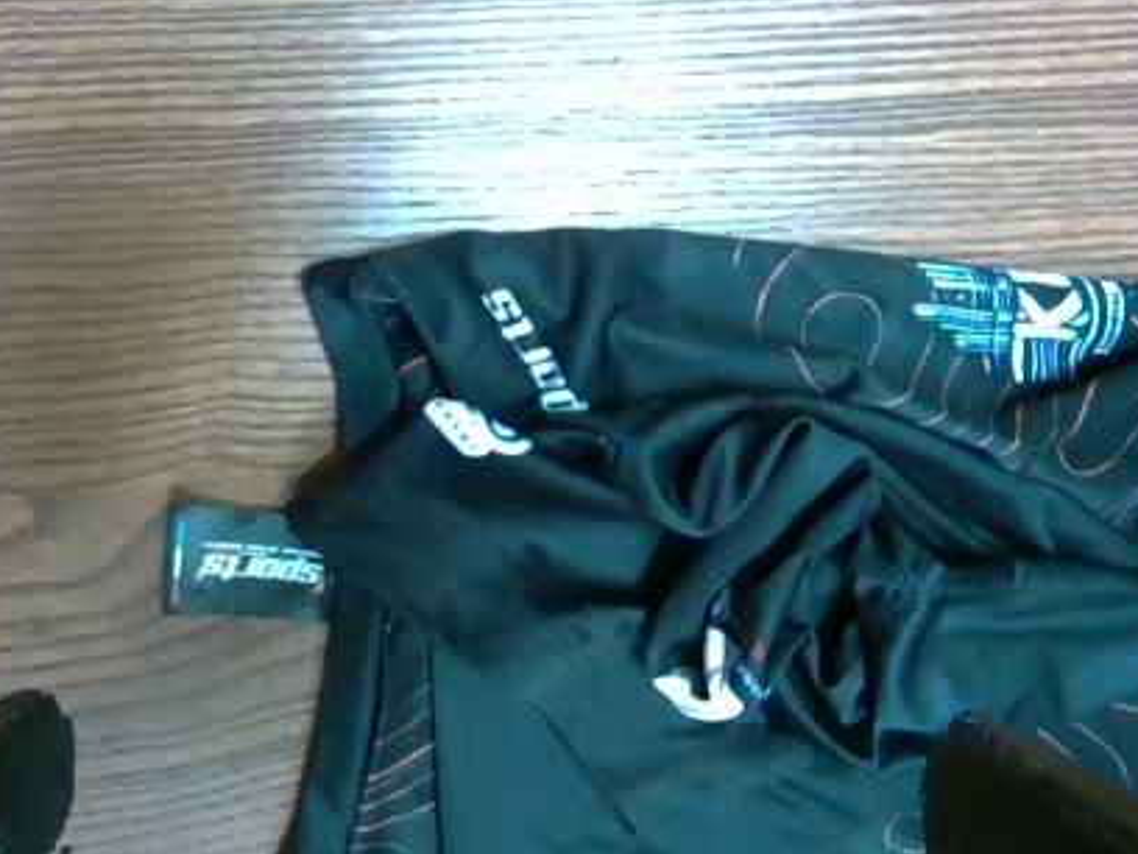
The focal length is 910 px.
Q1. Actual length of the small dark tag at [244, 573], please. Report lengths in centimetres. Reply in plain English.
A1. I make the small dark tag at [244, 573] about 4.1 cm.

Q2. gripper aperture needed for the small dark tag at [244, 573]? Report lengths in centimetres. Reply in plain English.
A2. I'd say 2.9 cm.

